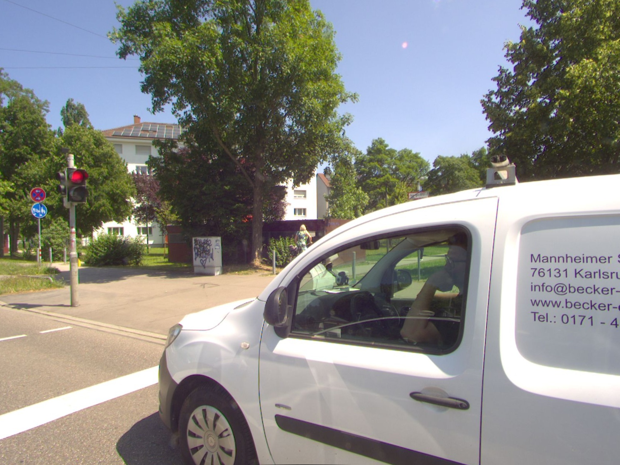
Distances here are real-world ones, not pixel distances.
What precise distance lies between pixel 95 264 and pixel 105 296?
11.5 meters

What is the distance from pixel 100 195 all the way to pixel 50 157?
553 centimetres

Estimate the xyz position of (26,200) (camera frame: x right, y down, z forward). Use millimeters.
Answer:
(-22228, -2375, 29376)

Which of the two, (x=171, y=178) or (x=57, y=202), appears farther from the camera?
(x=57, y=202)

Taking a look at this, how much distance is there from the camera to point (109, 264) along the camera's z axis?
19.4 meters

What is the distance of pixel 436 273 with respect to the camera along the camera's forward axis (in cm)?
180

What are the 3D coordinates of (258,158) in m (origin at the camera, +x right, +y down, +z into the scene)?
(-2.19, -3.00, 16.14)

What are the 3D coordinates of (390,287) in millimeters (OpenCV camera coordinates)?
(696, 464, 3331)

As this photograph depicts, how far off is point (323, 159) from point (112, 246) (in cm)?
1173

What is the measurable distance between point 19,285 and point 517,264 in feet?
43.2

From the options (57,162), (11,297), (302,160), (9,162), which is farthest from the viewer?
(9,162)

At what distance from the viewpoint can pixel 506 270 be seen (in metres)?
1.47

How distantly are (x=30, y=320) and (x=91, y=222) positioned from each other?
2564cm

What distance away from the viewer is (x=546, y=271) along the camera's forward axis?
1484mm

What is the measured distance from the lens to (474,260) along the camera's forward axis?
159 cm

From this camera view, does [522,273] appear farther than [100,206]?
No

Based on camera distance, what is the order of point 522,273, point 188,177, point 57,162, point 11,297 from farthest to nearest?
point 57,162
point 188,177
point 11,297
point 522,273

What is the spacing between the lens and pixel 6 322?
275 inches

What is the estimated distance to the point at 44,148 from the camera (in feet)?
112

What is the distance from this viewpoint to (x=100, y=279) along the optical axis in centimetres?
1298

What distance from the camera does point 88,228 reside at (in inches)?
1164

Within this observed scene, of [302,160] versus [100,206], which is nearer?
[302,160]

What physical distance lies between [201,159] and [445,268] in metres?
17.0
